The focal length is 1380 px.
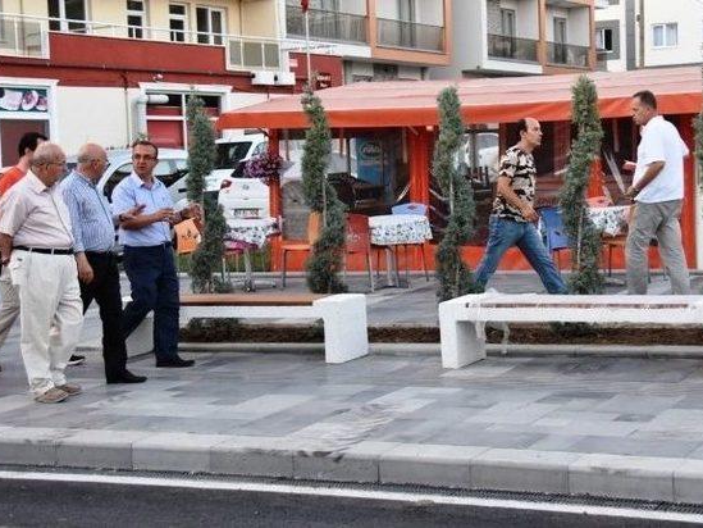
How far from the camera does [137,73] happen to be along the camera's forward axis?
131 feet

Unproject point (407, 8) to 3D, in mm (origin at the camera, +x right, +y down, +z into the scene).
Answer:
(2161, -9798, 52778)

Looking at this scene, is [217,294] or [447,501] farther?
[217,294]

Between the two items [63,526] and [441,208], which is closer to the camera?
[63,526]

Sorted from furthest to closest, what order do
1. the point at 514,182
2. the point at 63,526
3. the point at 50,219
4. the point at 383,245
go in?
1. the point at 383,245
2. the point at 514,182
3. the point at 50,219
4. the point at 63,526

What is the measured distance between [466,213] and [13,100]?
89.2 feet

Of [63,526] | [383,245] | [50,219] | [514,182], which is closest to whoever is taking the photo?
[63,526]

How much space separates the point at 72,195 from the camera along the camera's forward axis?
33.8 ft

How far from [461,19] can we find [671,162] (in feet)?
149

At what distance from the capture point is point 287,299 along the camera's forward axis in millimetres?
11376

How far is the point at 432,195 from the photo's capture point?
17.7m

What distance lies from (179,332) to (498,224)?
3.09 meters

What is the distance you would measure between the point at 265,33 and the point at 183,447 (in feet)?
128

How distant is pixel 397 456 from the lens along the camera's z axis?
7285mm

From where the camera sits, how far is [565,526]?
6213mm

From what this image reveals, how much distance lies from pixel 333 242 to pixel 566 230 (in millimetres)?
2159

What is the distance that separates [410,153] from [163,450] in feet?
34.1

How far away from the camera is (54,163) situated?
9.68 metres

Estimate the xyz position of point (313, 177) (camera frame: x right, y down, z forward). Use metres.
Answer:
(-0.35, -0.78, 12.41)

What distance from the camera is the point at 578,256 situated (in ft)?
38.1

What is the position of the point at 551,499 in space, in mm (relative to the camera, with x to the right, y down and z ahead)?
(982, 1155, 6760)

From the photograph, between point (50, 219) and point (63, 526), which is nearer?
point (63, 526)

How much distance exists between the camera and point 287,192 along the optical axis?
18.4 meters
